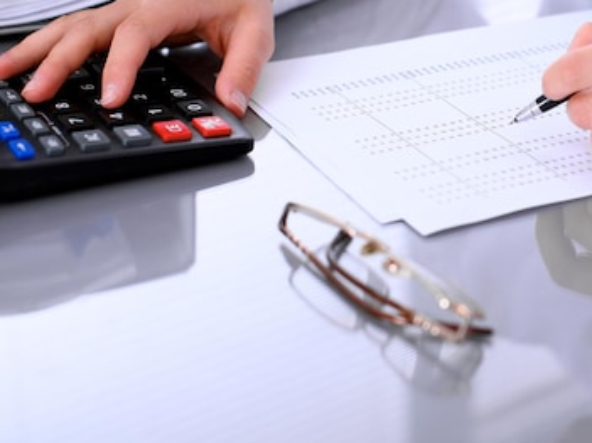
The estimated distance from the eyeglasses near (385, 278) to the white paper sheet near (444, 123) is 16.7 cm.
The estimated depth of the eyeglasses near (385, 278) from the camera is 85.4 cm.
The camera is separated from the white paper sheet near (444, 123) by 100.6 cm.
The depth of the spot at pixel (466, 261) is 87.2 cm.
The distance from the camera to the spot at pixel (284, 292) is 84.7 cm.
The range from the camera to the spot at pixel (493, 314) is 83.2 cm.
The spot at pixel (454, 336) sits 80.8 cm from the camera.
